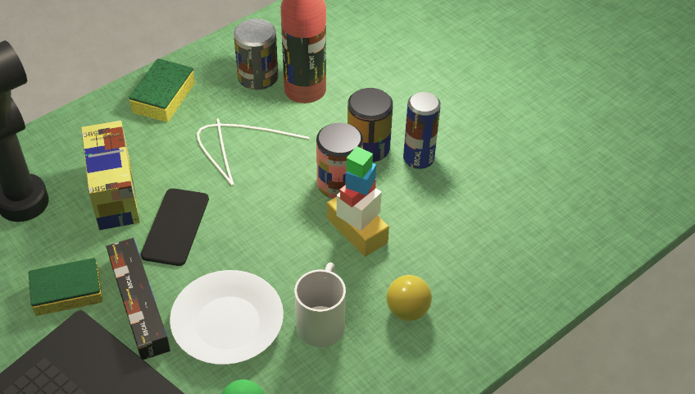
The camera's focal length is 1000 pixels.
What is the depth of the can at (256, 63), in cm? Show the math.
Real span: about 12.6 cm
Opposite edges: (253, 18), (258, 90)
Apparent span = sqrt((258 - 253)^2 + (90 - 18)^2) = 72 px
Depth = focal length * real span / apparent span = 1000 * 12.6 / 72 = 175.0 cm
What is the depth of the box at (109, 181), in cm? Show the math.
Real span: about 16.8 cm
Opposite edges: (101, 124), (117, 226)
Apparent span = sqrt((117 - 101)^2 + (226 - 124)^2) = 103 px
Depth = focal length * real span / apparent span = 1000 * 16.8 / 103 = 163.1 cm
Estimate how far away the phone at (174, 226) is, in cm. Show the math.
Real span: about 7.1 cm
Opposite edges: (155, 219), (195, 234)
Apparent span = sqrt((195 - 155)^2 + (234 - 219)^2) = 43 px
Depth = focal length * real span / apparent span = 1000 * 7.1 / 43 = 165.1 cm
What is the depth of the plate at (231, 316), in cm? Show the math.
Real span: about 16.2 cm
Opposite edges: (171, 324), (282, 310)
Apparent span = sqrt((282 - 171)^2 + (324 - 310)^2) = 112 px
Depth = focal length * real span / apparent span = 1000 * 16.2 / 112 = 144.6 cm
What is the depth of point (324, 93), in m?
1.794
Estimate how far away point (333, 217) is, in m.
1.579
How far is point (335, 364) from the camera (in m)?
1.424
